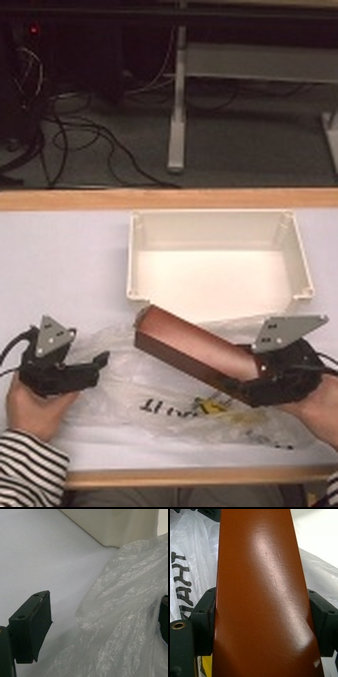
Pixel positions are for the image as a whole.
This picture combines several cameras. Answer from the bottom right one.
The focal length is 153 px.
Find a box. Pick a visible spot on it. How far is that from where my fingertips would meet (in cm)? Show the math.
Where the fingertips would meet: pixel (258, 601), depth ~ 11.2 cm
Box: pixel (259, 596), depth ~ 8.5 cm
Ahead = object depth - fingertip depth = 8.5 - 11.2 = -2.7 cm
Right of the fingertips ~ -0.1 cm
Down from the fingertips ~ -0.5 cm
Total distance = sqrt(ahead**2 + right**2 + down**2) = sqrt((-2.7)**2 + (-0.1)**2 + (-0.5)**2) = 2.7 cm
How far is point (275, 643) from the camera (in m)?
0.075
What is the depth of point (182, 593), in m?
0.189
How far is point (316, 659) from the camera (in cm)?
7.3
